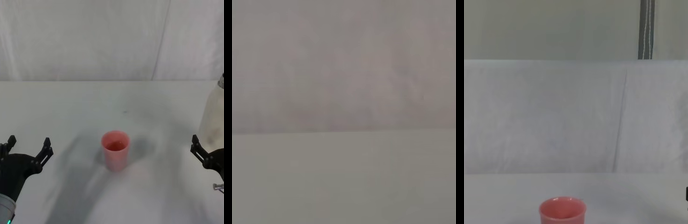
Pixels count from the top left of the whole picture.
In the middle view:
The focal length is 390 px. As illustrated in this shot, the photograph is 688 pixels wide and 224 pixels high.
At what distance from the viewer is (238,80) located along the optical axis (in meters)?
0.587

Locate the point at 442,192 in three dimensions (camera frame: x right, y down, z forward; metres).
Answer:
(0.113, 0.092, 0.439)

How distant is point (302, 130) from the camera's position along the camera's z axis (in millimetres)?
625

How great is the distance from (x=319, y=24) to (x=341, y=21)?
3.1cm

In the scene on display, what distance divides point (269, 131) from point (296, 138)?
2.98 inches

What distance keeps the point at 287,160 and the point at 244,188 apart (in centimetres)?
7.3

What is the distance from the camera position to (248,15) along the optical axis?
54.5 centimetres

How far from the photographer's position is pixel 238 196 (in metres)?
0.438

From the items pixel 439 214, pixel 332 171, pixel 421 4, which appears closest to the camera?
pixel 439 214

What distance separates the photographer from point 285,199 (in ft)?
1.408

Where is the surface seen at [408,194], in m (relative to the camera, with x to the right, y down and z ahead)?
(0.073, 0.093, 0.438)

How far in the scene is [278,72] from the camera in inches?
23.03

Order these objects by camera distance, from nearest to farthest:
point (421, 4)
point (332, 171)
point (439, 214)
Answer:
point (439, 214) < point (332, 171) < point (421, 4)

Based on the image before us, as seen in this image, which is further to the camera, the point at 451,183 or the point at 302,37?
the point at 302,37

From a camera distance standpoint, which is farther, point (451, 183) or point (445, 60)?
point (445, 60)

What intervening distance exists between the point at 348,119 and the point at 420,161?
164 mm

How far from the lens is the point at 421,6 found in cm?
55.5

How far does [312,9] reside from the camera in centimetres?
54.6

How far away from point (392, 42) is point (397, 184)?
225mm

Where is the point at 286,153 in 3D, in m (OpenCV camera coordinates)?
(-0.076, 0.056, 0.523)

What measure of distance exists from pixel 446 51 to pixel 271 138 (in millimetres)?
293

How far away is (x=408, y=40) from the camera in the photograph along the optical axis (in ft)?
1.893

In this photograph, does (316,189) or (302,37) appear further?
(302,37)
